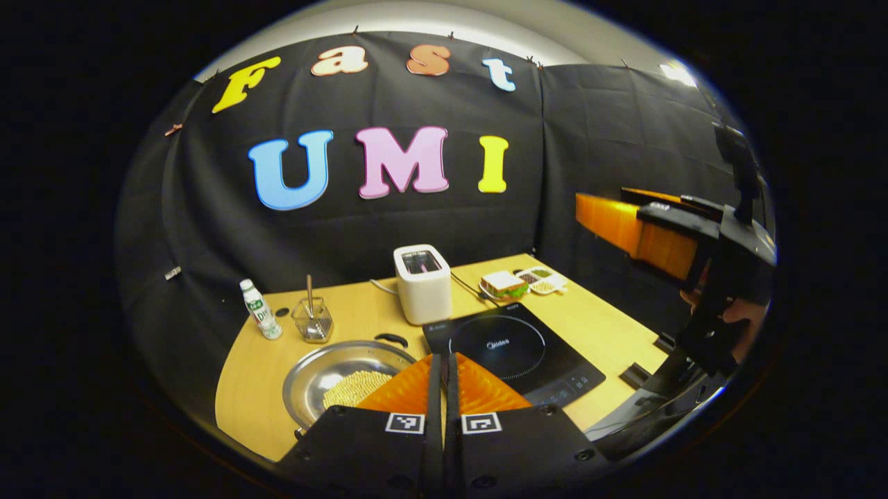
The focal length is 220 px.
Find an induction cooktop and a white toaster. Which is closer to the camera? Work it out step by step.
Induction cooktop: pixel (501, 337), depth ≈ 41.0 cm
White toaster: pixel (420, 265), depth ≈ 57.7 cm
Compare the depths: 41.0 < 57.7
Closer: induction cooktop
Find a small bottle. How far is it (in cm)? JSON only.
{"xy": [260, 310], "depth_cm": 41.7}
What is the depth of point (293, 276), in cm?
73.6
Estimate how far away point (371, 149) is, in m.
0.685
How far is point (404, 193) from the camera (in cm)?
79.4
